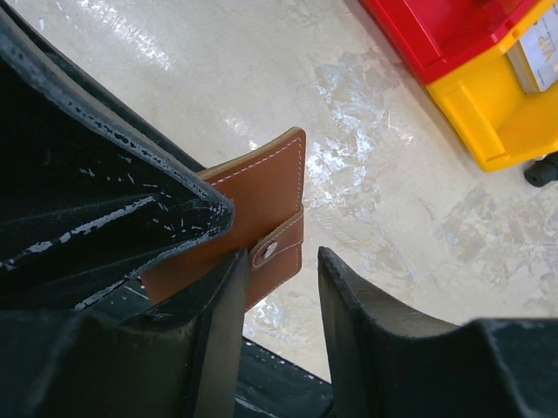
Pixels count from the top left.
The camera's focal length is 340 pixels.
Prompt: Report fingertip-to-yellow bin located at <506, 125> range. (Unit: inches)
Response: 14 inches

